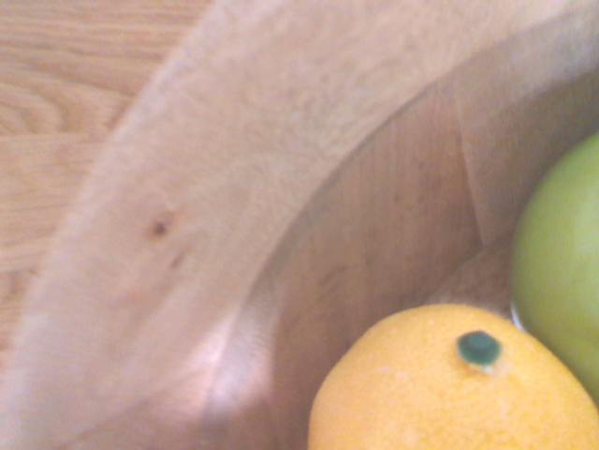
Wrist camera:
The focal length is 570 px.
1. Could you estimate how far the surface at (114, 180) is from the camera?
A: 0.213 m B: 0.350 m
A
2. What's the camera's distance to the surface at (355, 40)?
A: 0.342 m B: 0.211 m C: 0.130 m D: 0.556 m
B
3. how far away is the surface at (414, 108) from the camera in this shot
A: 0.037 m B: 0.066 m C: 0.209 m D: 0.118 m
C
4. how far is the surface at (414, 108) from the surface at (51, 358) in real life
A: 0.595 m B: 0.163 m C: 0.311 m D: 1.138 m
B
